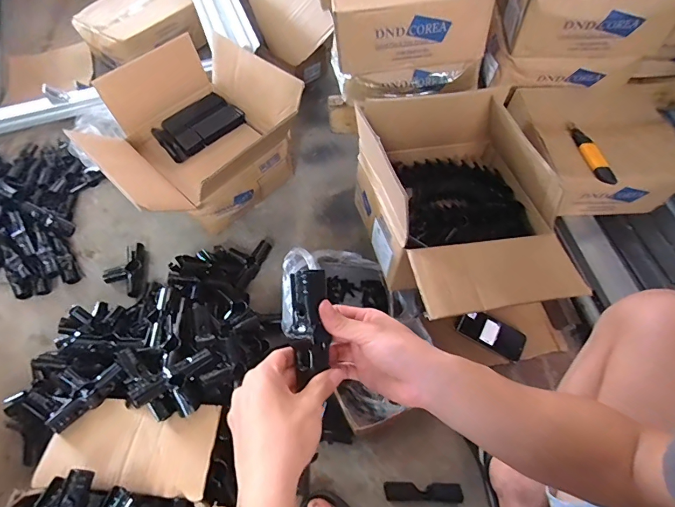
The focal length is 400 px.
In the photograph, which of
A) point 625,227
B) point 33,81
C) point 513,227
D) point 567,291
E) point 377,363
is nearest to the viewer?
point 377,363

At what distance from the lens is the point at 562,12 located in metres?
0.809

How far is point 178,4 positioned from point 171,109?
0.466m

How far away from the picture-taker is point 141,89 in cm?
102.1

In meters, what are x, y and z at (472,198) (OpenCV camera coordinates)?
(0.294, -0.120, 0.873)

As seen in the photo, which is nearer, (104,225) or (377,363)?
(377,363)

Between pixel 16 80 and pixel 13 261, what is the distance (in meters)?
0.816

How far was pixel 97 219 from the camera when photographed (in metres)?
1.050

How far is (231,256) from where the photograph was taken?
942mm

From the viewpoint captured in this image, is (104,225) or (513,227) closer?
(513,227)

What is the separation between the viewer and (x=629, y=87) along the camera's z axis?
99.0cm

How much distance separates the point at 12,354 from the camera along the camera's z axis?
85.5 cm

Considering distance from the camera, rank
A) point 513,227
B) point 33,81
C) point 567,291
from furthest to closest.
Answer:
point 33,81, point 513,227, point 567,291

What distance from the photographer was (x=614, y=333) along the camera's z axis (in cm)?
48.0

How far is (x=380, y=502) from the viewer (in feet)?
2.309

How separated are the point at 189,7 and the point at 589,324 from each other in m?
1.421

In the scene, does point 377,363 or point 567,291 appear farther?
point 567,291

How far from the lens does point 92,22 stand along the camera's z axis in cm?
133.3

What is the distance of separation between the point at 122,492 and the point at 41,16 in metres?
1.748

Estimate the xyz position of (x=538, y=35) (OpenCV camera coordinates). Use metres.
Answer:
(0.438, -0.472, 0.870)

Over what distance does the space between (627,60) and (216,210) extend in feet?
3.200

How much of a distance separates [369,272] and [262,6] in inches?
40.16

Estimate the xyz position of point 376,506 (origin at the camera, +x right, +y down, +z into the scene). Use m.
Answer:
(0.068, 0.443, 0.703)
